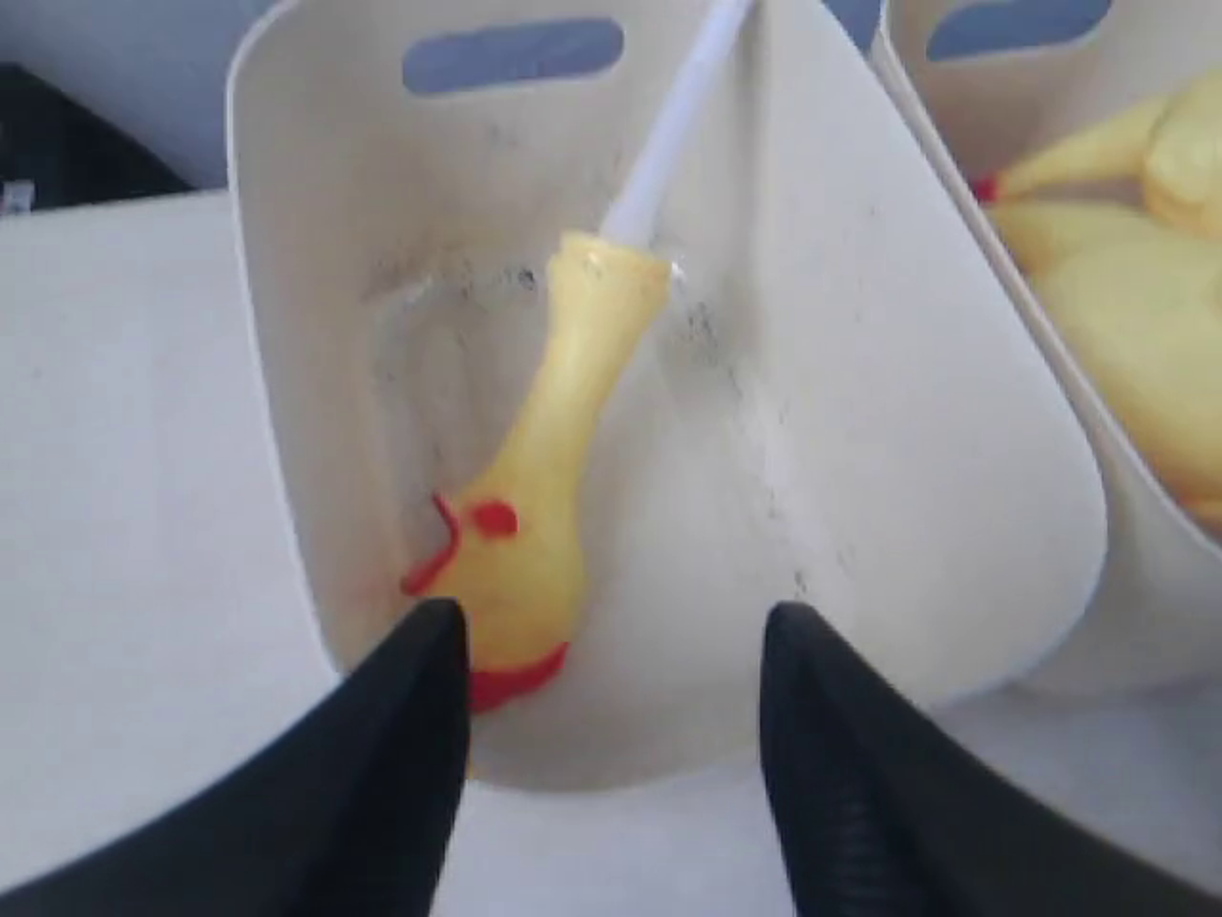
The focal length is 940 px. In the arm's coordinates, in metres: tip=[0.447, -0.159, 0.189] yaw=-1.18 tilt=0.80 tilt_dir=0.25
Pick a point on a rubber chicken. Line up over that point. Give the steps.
Rubber chicken: pixel (1127, 285)
Spot straight below the gripper: (525, 776)
Gap right in the picture ≈ 0.161 m
Gap up in the picture ≈ 0.125 m
Picture right, in the arm's axes = (cos(yaw), sin(yaw)) = (cos(-1.18), sin(-1.18)) = (0.381, -0.925)
Picture up, in the arm's axes = (-sin(yaw), cos(yaw)) = (0.925, 0.381)
Move = gap right * picture right + gap up * picture up = 0.161 * (0.381, -0.925) + 0.125 * (0.925, 0.381) = (0.177, -0.101) m
Target = tip + move = (0.447, -0.159) + (0.177, -0.101) = (0.624, -0.260) m
Length of the move = sqrt(0.177^2 + (-0.101)^2) = 0.204 m
Lined up already (within 0.02 m)? 0.204 >= 0.02, so no
